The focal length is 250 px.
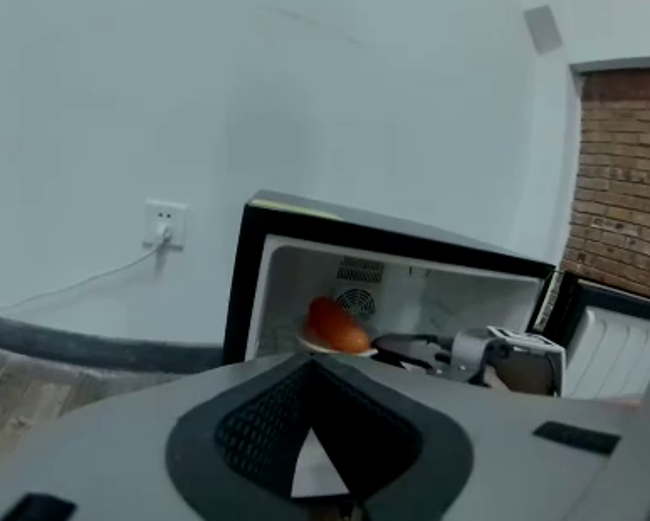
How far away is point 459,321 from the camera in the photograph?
435 millimetres

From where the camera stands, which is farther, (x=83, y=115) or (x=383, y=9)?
(x=383, y=9)

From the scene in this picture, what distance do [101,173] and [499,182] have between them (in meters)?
1.222

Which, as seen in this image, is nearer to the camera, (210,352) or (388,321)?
(388,321)

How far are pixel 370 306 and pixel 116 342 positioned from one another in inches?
22.57

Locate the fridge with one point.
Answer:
[272,274]

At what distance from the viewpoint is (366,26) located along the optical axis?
477 mm

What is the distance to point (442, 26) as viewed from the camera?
0.558 meters

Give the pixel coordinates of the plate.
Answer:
(311,342)

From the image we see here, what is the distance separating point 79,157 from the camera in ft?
1.111

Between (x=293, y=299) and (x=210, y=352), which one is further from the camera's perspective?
(x=210, y=352)

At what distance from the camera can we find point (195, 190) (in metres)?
0.458

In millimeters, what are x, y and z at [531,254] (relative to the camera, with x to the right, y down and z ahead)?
(925, -4, 980)

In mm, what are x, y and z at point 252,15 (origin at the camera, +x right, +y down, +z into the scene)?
(-146, -512, 377)

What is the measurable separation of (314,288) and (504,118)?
3.223 feet

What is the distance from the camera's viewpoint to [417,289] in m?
0.496

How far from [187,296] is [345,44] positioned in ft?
2.273

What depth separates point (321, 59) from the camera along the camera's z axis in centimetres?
46.7

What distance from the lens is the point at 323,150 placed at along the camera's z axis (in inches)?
21.19
